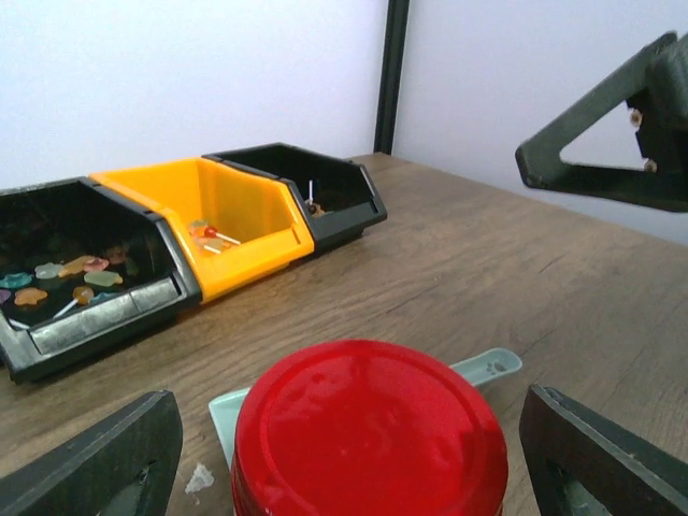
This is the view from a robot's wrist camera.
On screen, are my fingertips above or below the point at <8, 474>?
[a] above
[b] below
a

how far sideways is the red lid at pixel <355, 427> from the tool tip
Right by 0.1 cm.

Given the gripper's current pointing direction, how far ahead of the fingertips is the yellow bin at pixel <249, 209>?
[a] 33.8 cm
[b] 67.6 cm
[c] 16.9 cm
a

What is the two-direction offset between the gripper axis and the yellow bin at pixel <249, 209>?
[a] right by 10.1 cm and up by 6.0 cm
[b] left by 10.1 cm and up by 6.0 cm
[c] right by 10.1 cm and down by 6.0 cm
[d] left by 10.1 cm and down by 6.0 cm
d

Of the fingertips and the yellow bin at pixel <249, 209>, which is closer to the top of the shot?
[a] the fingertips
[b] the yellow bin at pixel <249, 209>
b

